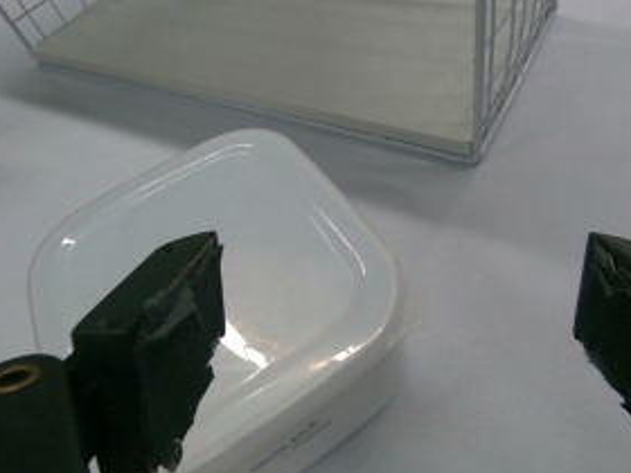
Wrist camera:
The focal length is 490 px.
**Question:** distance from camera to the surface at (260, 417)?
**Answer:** It's about 19.4 cm away.

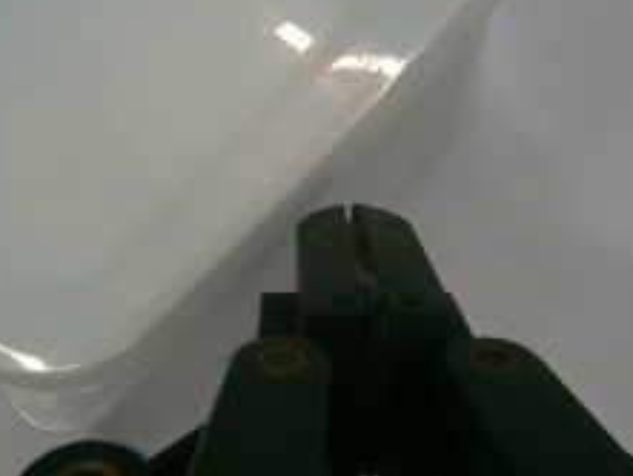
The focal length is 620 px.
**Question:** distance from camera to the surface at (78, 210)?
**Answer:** It's about 16.1 cm away.

